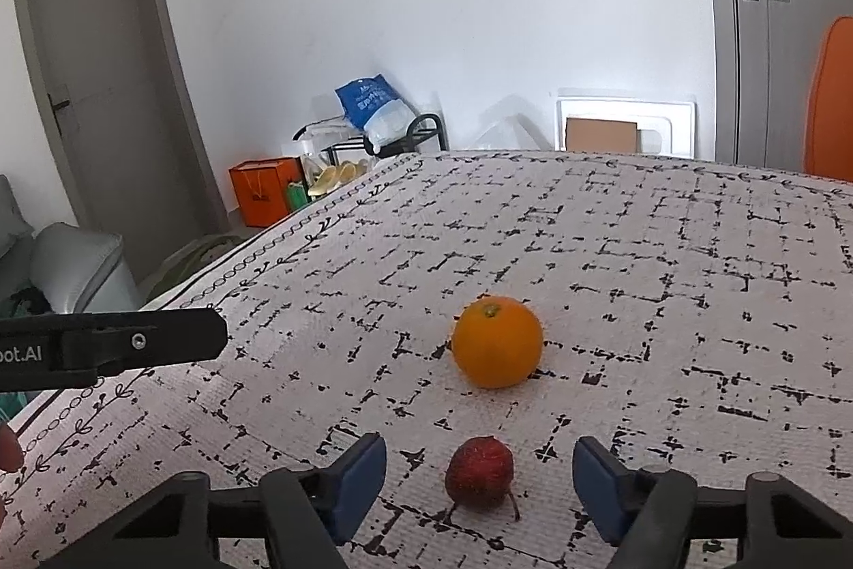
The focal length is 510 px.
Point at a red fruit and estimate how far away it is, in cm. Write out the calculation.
Pixel: (480, 471)
Edges: (444, 484), (513, 477)
Span in pixels = √((513 - 444)² + (484 - 477)²) = 69 px
Physical span ≈ 2.3 cm
Depth = focal length · physical span / span in pixels = 510 · 2.3 / 69 = 17.0 cm
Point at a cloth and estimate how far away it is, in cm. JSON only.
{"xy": [734, 323], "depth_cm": 21.4}
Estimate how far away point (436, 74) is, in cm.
170.8
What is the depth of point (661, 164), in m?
0.402
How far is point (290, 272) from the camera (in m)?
0.329
